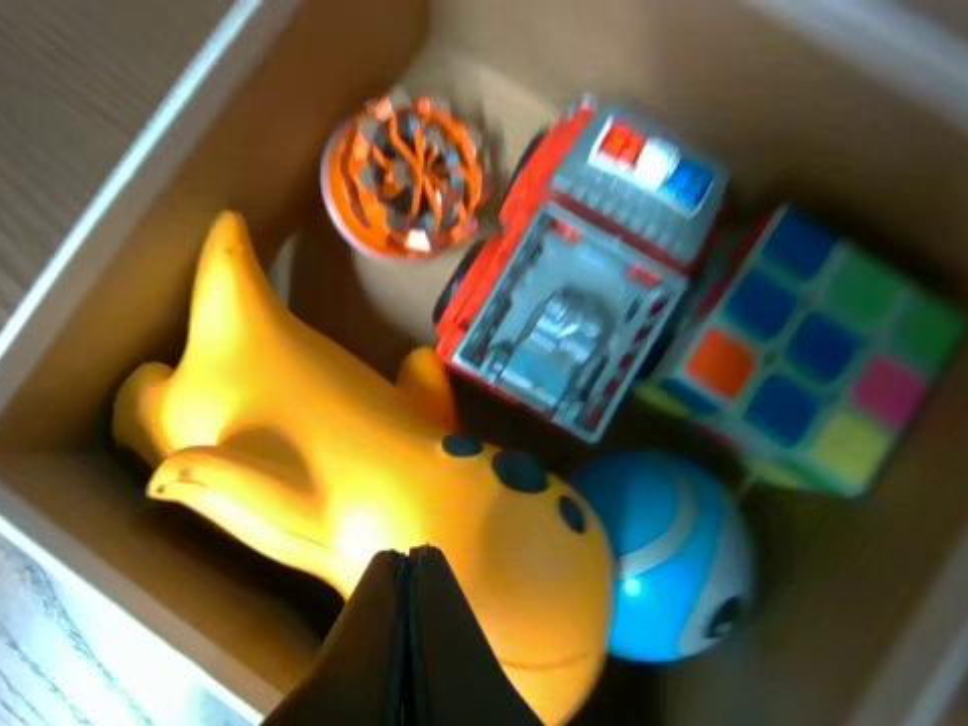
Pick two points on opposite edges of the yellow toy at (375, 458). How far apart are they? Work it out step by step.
Actual span ≈ 12.1 cm
Opposite edges: (185, 350), (611, 593)
Apparent span = √((611 − 185)² + (593 − 350)²) = 490 px
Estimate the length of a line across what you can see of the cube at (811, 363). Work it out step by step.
Actual span ≈ 5.9 cm
Opposite edges: (706, 297), (907, 425)
Apparent span = √((907 − 706)² + (425 − 297)²) = 238 px
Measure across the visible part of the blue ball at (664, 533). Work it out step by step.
Actual span ≈ 5.3 cm
Opposite edges: (645, 451), (693, 651)
Apparent span = √((693 − 645)² + (651 − 451)²) = 206 px
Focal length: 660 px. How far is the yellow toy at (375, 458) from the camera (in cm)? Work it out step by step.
Distance from the camera = focal length × actual span ÷ apparent span = 660 × 12.1 ÷ 490 = 16.3 cm
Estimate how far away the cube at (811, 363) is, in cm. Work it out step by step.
Distance from the camera = focal length × actual span ÷ apparent span = 660 × 5.9 ÷ 238 = 16.4 cm
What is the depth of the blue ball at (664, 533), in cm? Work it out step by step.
Distance from the camera = focal length × actual span ÷ apparent span = 660 × 5.3 ÷ 206 = 17.0 cm
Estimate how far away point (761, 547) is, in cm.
19.1
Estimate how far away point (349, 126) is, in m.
0.20
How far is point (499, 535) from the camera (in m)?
0.14
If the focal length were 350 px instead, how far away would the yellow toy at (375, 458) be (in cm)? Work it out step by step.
Distance from the camera = focal length × actual span ÷ apparent span = 350 × 12.1 ÷ 490 = 8.6 cm
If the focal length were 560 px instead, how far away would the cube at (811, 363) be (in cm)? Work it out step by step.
Distance from the camera = focal length × actual span ÷ apparent span = 560 × 5.9 ÷ 238 = 13.9 cm
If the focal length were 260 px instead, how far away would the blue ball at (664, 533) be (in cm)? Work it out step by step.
Distance from the camera = focal length × actual span ÷ apparent span = 260 × 5.3 ÷ 206 = 6.7 cm
